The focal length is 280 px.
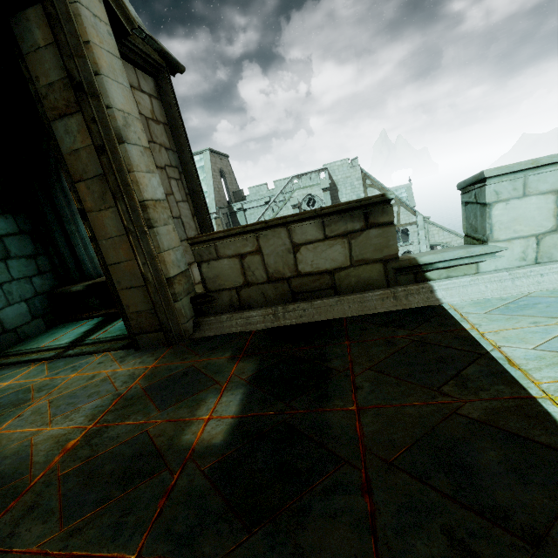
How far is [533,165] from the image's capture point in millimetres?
2773

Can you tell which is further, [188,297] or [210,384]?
[188,297]

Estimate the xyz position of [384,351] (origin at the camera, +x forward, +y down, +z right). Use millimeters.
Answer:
(2443, 638, 920)

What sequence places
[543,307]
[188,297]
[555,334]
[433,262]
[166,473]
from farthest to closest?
1. [188,297]
2. [433,262]
3. [543,307]
4. [555,334]
5. [166,473]

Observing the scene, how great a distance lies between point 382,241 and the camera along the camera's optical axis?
3.23m

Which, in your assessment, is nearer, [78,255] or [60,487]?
[60,487]

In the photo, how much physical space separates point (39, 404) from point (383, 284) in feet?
13.1

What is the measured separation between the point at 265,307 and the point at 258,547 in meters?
2.59

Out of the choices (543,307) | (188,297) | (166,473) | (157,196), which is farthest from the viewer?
(188,297)

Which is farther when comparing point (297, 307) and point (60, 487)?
point (297, 307)

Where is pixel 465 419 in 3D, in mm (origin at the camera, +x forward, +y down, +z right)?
(1625, 820, 1084)

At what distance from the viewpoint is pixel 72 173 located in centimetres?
318

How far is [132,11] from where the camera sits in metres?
5.27

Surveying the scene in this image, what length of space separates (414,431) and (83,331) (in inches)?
219

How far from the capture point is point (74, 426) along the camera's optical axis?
243cm

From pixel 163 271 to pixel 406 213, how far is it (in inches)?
1211

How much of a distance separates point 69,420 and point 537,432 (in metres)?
3.47

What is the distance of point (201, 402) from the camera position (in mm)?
2352

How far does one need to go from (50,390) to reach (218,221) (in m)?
26.4

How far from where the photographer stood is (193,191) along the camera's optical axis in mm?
5656

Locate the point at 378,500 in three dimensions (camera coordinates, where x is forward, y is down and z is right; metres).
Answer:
(1.32, 1.05, 0.47)

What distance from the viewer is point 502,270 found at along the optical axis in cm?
308

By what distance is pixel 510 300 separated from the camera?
2795mm
